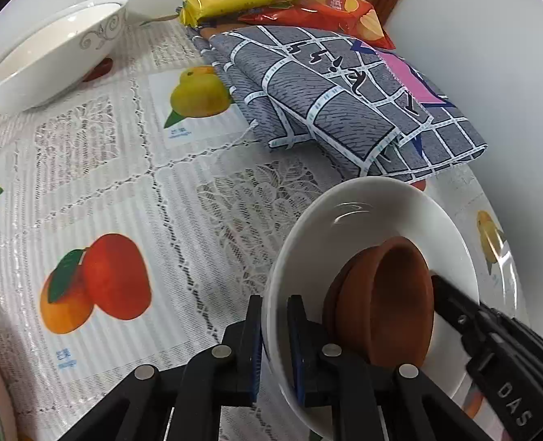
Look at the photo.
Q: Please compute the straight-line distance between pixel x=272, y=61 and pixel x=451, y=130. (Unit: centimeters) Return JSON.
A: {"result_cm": 20.6}
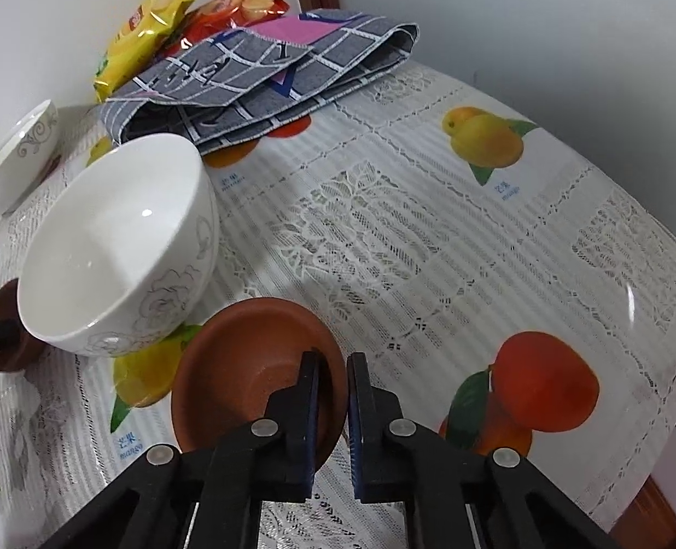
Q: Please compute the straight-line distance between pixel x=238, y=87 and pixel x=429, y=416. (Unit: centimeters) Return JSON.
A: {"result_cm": 25.5}
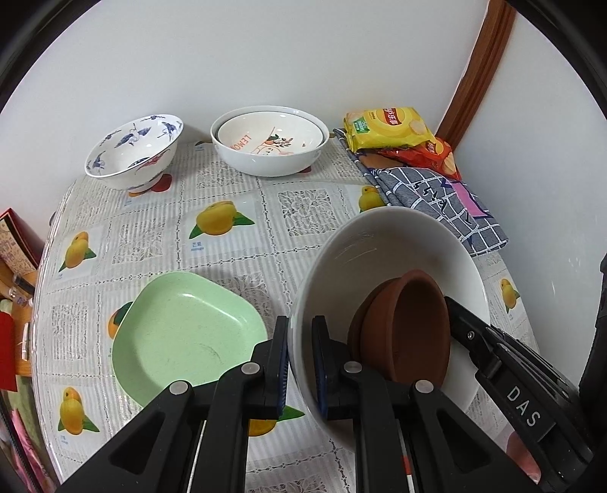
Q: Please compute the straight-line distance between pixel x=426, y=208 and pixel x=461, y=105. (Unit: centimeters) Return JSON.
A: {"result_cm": 45.9}
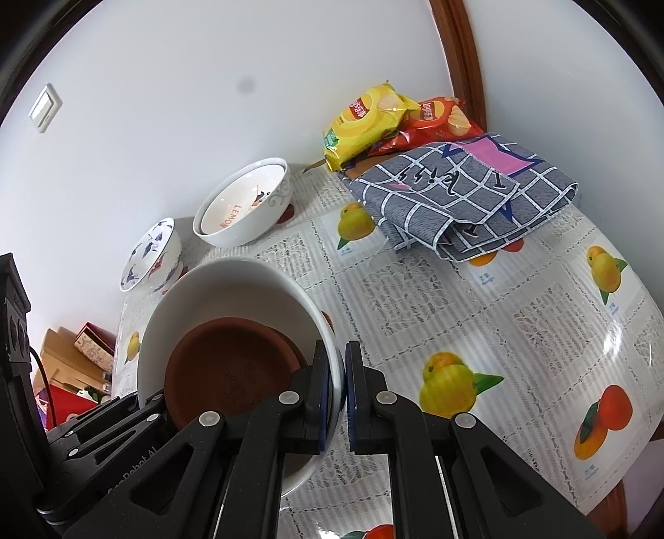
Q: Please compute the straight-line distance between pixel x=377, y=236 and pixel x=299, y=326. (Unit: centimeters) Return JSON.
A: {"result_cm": 22.1}
